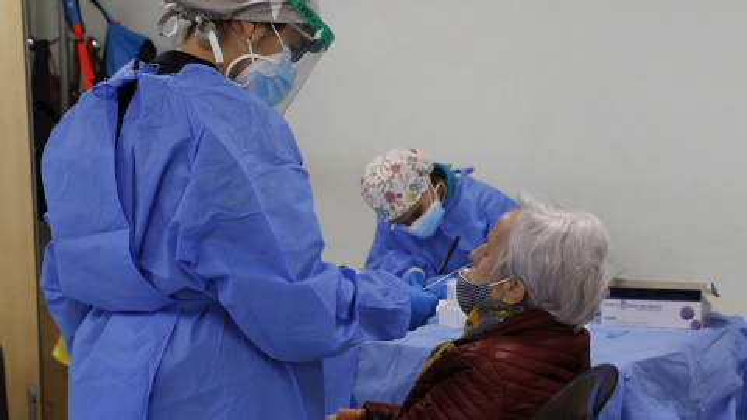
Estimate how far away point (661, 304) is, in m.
2.69
